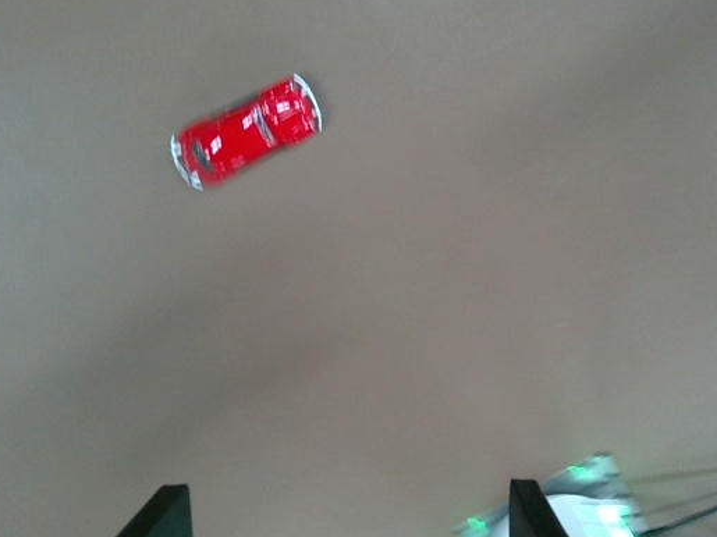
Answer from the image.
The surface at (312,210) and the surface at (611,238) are 28 centimeters apart.
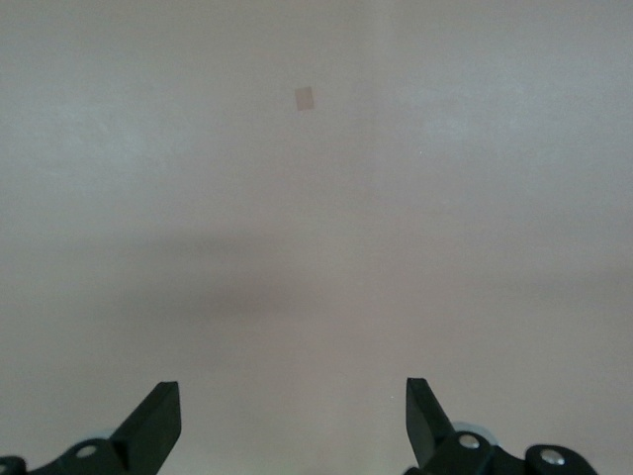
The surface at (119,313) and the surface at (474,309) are 55 centimeters apart.
